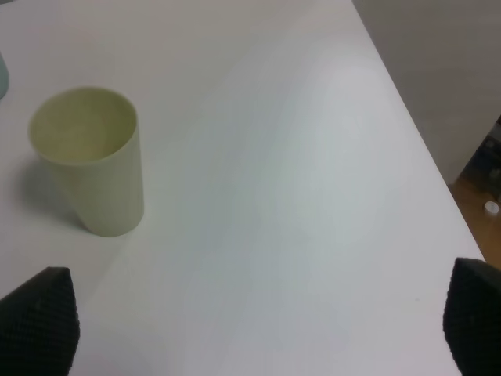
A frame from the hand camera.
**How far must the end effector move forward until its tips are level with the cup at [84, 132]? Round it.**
Approximately 25 cm

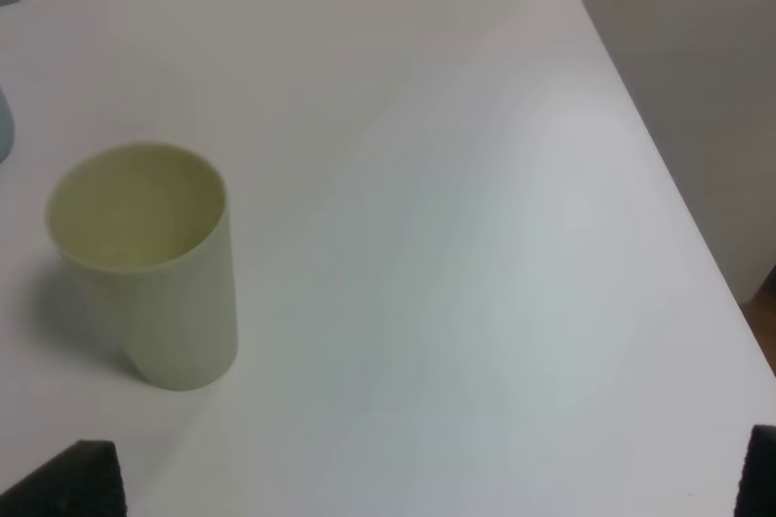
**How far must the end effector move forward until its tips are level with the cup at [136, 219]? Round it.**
Approximately 25 cm

